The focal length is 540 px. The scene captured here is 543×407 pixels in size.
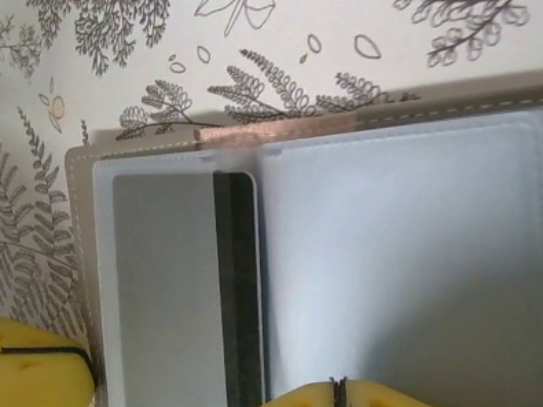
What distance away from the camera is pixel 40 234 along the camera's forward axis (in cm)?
19.6

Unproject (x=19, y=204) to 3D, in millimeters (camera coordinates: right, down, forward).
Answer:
(-91, 0, 206)

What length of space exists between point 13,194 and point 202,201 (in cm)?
11.8

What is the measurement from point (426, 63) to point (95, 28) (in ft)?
0.364

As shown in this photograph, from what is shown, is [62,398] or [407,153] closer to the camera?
[407,153]

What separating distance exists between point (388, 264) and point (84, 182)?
115 mm

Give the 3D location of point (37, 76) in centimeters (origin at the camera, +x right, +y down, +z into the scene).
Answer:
(-7.9, -4.3, 19.2)

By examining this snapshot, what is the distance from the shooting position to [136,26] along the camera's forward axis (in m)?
0.153

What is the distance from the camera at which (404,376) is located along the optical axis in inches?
3.67

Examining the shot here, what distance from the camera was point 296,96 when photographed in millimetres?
116

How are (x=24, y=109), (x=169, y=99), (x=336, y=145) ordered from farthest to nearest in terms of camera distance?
(x=24, y=109) → (x=169, y=99) → (x=336, y=145)

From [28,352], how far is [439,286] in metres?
0.123

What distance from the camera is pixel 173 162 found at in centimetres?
13.0

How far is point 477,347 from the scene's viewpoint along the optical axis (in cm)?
8.4

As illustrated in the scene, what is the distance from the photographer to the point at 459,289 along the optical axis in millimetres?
85

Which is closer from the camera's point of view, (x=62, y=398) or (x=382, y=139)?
(x=382, y=139)

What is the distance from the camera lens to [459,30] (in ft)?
0.297

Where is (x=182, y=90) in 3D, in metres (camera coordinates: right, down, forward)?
(-0.023, -0.029, 0.141)

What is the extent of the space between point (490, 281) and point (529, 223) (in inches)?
0.44

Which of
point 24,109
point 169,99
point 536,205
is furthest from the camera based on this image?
point 24,109

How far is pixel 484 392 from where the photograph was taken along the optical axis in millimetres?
84

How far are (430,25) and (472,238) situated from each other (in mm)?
39

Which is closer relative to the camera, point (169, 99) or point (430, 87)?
point (430, 87)
